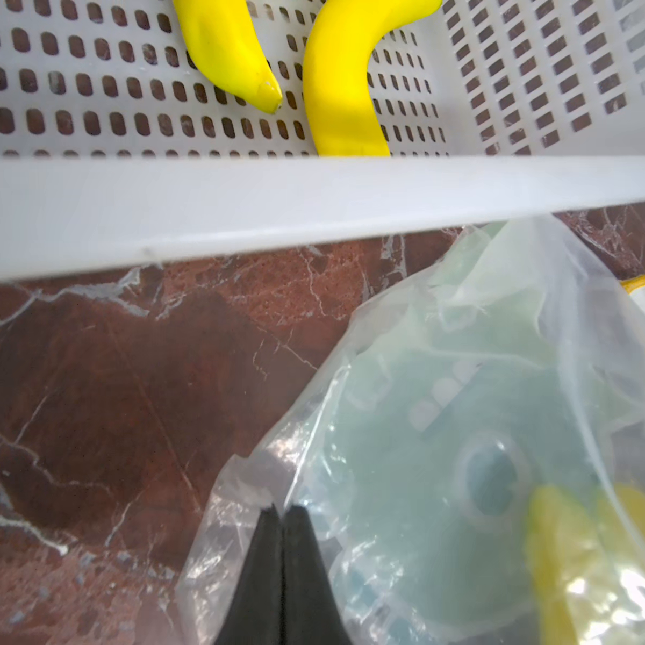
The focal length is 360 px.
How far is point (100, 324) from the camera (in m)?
0.138
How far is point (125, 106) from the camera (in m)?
0.149
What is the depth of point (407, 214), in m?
0.067
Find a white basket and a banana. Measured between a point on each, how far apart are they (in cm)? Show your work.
White basket: pixel (589, 86), depth ≈ 18.6 cm
Banana: pixel (224, 48), depth ≈ 15.0 cm
Difference in the image plane ≈ 18.2 cm
Depth difference = 18.6 - 15.0 = 3.6 cm
Straight-line distance = √(difference in the image plane² + depth difference²) = √(18.2² + 3.6²) = 18.6 cm
